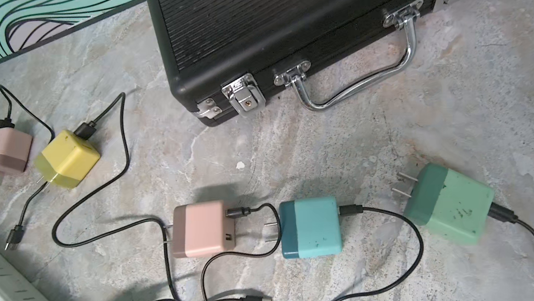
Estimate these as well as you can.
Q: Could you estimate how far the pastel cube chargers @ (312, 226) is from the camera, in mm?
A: Looks like 184 mm.
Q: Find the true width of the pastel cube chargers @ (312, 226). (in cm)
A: I'd say 4.2 cm.
